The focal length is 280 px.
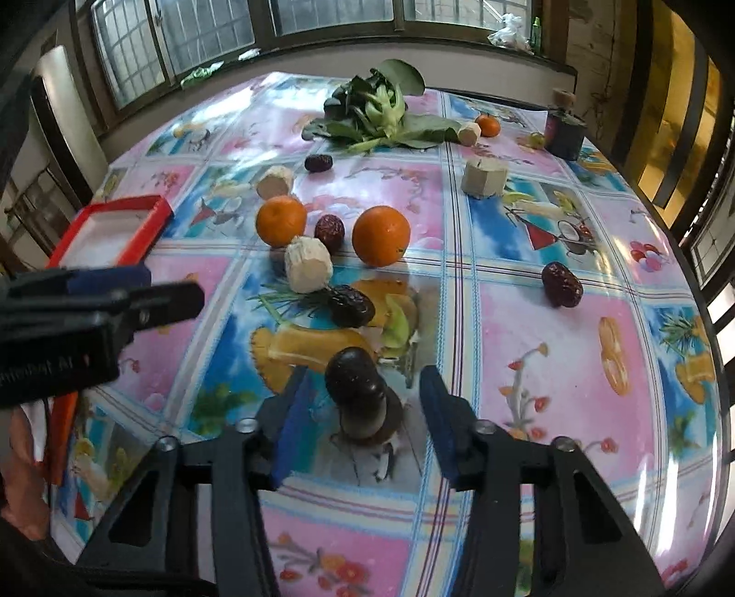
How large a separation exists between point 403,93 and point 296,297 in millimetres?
320

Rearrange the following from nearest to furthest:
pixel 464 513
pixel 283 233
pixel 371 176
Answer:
1. pixel 464 513
2. pixel 283 233
3. pixel 371 176

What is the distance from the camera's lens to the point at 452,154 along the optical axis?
24.9 cm

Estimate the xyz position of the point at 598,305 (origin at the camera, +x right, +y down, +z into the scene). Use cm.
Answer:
(15.2, 0.2, 13.7)

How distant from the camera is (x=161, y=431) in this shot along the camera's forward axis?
0.382 feet

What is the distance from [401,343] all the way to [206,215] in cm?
20.9

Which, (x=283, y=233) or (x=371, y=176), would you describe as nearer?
(x=283, y=233)

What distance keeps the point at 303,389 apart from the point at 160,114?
5.619 feet

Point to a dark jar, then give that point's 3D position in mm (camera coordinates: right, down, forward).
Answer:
(565, 131), at (239, -203, 224)

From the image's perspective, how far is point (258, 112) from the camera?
315 mm

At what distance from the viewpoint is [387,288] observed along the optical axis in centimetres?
16.0

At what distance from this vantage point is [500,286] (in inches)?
6.04

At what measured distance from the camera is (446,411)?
8.5cm

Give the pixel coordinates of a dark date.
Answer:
(351, 306)

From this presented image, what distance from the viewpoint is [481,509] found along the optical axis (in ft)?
0.153

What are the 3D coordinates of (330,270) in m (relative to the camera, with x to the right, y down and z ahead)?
(-0.018, -0.018, 0.155)

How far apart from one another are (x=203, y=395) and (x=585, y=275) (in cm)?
25.0

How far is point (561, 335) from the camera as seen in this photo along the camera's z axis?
0.131 m
